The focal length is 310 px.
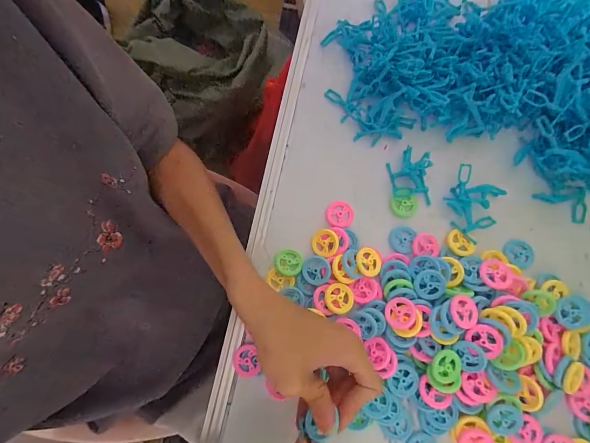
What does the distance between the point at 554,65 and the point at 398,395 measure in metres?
0.363

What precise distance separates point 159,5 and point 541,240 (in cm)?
94.7

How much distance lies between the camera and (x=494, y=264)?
1.016 ft

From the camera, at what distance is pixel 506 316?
280 millimetres

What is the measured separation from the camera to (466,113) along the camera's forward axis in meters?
0.338

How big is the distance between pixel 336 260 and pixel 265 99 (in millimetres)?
445

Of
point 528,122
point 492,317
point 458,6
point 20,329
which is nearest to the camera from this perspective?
point 20,329

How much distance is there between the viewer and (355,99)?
361 mm

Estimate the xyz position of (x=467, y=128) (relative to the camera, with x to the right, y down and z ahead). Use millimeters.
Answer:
(190, -102, 342)

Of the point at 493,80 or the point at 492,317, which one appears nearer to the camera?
the point at 492,317

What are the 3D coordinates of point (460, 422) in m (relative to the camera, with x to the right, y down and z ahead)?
(0.154, 0.187, 0.289)

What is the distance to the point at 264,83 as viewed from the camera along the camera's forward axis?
62.5 cm

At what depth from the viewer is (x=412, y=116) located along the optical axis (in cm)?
34.7

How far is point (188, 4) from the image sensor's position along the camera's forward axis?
790mm

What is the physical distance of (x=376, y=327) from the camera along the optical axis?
303 millimetres

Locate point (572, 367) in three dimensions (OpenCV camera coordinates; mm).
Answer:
(252, 132, 283)

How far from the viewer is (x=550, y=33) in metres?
0.327

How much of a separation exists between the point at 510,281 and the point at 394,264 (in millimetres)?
110

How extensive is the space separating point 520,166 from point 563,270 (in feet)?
0.386

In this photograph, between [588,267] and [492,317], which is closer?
[492,317]

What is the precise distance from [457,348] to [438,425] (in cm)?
7.6

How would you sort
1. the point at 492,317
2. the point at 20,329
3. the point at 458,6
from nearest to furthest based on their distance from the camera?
1. the point at 20,329
2. the point at 492,317
3. the point at 458,6

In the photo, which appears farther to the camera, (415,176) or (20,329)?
(415,176)
